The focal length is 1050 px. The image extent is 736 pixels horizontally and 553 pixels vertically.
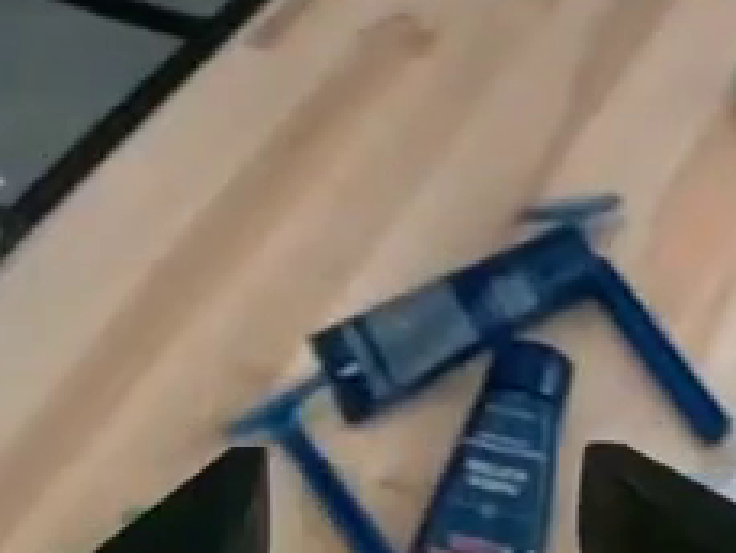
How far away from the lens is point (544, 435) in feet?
1.081

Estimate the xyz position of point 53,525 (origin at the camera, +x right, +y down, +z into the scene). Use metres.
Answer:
(-0.107, 0.084, 0.350)

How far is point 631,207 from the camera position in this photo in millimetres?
421

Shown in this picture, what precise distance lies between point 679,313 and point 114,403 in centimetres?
20.9

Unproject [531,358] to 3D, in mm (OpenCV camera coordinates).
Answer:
(53, 27, 343)

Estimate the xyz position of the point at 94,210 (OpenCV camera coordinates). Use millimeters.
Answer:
(-119, -28, 456)

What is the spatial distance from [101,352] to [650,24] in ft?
0.972

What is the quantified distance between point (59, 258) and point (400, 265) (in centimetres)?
14.4

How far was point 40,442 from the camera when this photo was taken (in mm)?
375

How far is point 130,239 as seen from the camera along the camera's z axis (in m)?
0.441

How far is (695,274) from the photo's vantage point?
1.292 feet

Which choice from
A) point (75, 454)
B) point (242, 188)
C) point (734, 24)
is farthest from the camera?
point (734, 24)

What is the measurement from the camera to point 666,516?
3.41 inches

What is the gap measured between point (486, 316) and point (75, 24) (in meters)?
2.045

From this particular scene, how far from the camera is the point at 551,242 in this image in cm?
37.8

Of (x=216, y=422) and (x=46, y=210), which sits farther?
(x=46, y=210)

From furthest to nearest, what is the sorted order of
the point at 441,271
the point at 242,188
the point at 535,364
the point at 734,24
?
1. the point at 734,24
2. the point at 242,188
3. the point at 441,271
4. the point at 535,364

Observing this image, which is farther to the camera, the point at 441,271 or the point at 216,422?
the point at 441,271

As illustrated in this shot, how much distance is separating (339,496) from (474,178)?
0.162 meters

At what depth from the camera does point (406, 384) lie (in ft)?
1.190

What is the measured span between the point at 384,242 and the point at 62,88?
1.774 meters

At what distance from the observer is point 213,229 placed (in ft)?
1.438
